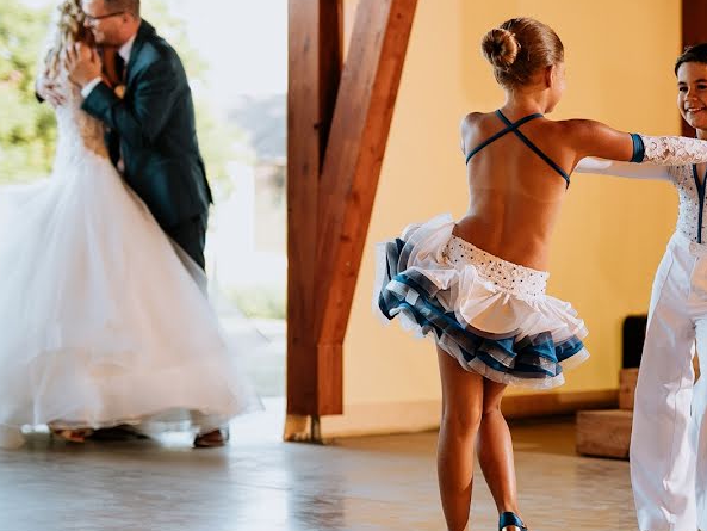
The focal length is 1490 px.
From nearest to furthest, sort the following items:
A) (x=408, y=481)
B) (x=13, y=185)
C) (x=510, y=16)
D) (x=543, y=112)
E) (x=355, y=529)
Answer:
(x=543, y=112) < (x=355, y=529) < (x=408, y=481) < (x=13, y=185) < (x=510, y=16)

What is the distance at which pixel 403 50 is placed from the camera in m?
5.85

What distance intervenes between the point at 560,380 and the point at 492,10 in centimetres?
413

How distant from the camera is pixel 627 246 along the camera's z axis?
26.1 feet

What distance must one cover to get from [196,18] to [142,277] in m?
1.58

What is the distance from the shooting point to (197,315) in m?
5.71

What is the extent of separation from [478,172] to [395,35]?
2.64m

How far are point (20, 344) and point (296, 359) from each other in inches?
49.0

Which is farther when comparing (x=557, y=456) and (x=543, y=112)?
(x=557, y=456)

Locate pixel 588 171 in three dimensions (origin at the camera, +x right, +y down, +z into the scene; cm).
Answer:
(59, -24, 371)

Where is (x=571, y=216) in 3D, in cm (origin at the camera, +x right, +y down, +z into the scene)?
(112, -25, 764)

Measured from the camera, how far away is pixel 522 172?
3.21 metres

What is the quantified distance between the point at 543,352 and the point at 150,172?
2973mm

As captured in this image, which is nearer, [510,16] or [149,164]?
[149,164]

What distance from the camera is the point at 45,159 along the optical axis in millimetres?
6548

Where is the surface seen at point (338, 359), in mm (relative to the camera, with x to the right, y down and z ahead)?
(-65, 397, 6298)

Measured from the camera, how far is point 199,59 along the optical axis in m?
6.81

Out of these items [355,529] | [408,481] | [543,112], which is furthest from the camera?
[408,481]

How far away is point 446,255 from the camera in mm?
3274

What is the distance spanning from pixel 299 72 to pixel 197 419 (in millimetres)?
1530

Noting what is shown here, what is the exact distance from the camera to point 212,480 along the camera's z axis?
16.3 feet

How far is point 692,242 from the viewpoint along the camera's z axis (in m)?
3.76

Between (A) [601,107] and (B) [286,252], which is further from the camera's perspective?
(A) [601,107]
